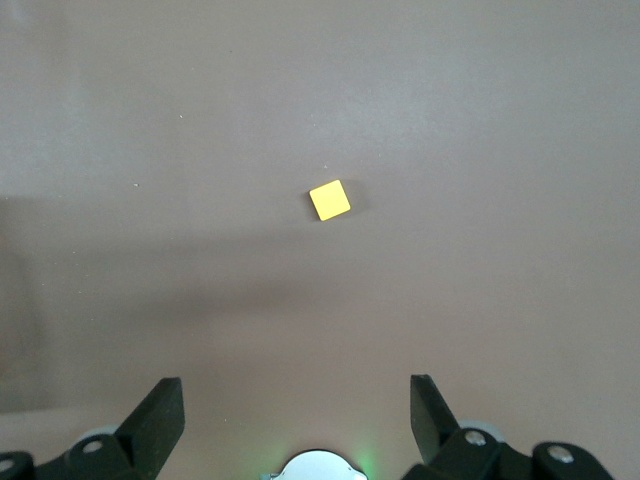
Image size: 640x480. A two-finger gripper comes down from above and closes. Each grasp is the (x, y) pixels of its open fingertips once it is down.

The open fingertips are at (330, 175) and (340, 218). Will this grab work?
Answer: Yes

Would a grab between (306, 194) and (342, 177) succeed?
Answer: Yes

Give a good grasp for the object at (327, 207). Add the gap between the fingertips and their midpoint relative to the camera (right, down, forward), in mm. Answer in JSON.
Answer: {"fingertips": [[309, 207], [350, 190]], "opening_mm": 71, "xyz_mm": [12, -69, 634]}

